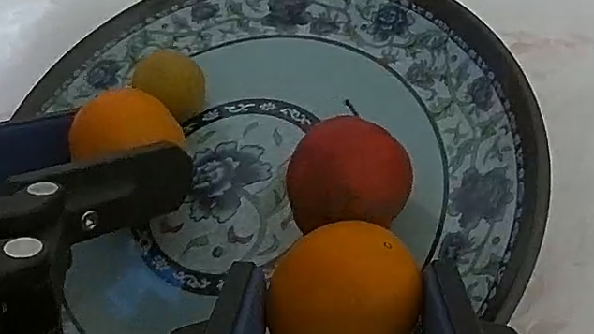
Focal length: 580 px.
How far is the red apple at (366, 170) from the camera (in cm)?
14.0
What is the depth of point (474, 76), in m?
0.168
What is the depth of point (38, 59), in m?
0.235
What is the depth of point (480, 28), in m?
0.171
